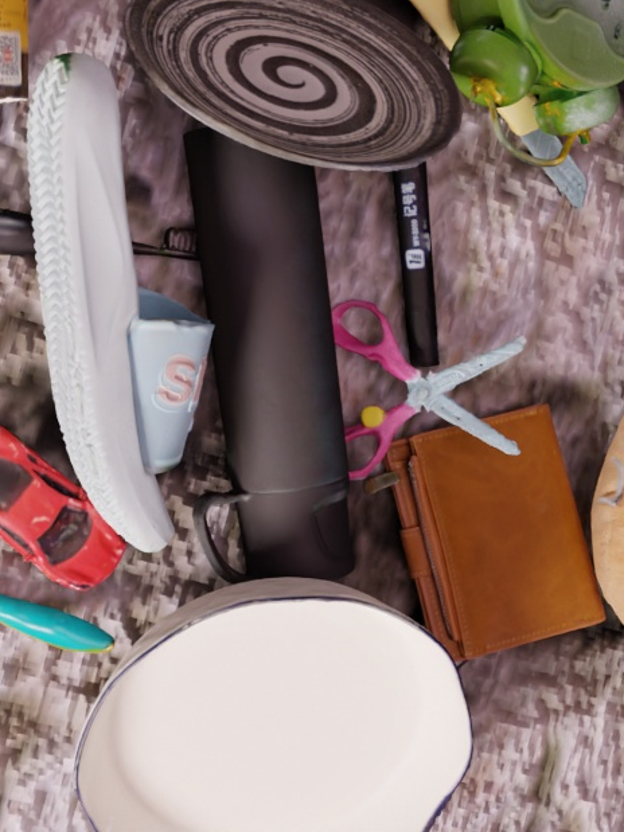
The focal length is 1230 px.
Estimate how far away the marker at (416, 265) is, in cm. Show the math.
Opposite edges: (408, 168), (422, 368)
Actual size across the view ≈ 11.4 cm
Size in the image = √((422 - 408)² + (368 - 168)²) = 200 px
Depth = focal length · actual size / size in the image = 1230 · 11.4 / 200 = 70.1 cm
